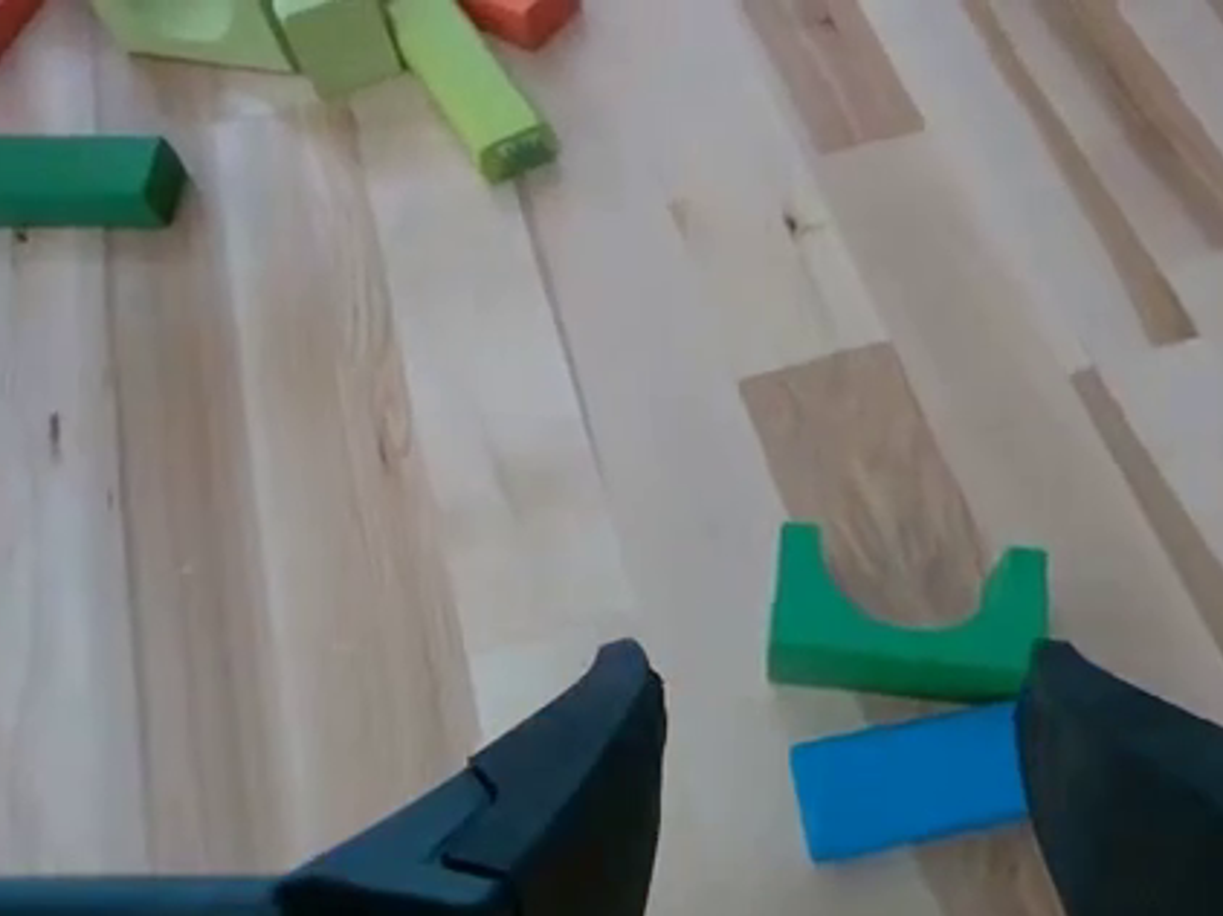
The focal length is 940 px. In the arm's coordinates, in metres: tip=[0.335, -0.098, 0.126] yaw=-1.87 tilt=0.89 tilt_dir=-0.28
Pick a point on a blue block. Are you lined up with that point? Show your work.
Blue block: at (899, 784)
Spot straight below the gripper: (809, 881)
Error right in the picture ≈ 0.020 m
Error up in the picture ≈ 0.017 m
Picture right, in the arm's axes = (cos(yaw), sin(yaw)) = (cos(-1.87), sin(-1.87)) = (-0.295, -0.956)
Picture up, in the arm's axes = (-sin(yaw), cos(yaw)) = (0.956, -0.295)
Move = error right · picture right + error up · picture up = 0.020 · (-0.295, -0.956) + 0.017 · (0.956, -0.295) = (0.010, -0.024) m
New position = tip + move = (0.335, -0.098) + (0.010, -0.024) = (0.345, -0.122) m
Distance to move = √(0.010² + (-0.024)²) = 0.026 m
Lined up (within 0.02 m)? 0.026 ≥ 0.02, so no
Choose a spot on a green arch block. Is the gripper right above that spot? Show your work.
Green arch block: at (905, 659)
Spot straight below the gripper: (809, 881)
Error right in the picture ≈ 0.020 m
Error up in the picture ≈ 0.039 m
Picture right, in the arm's axes = (cos(yaw), sin(yaw)) = (cos(-1.87), sin(-1.87)) = (-0.295, -0.956)
Picture up, in the arm's axes = (-sin(yaw), cos(yaw)) = (0.956, -0.295)
Move = error right · picture right + error up · picture up = 0.020 · (-0.295, -0.956) + 0.039 · (0.956, -0.295) = (0.031, -0.031) m
New position = tip + move = (0.335, -0.098) + (0.031, -0.031) = (0.366, -0.129) m
Distance to move = √(0.031² + (-0.031)²) = 0.044 m
Lined up (within 0.02 m)? 0.044 ≥ 0.02, so no
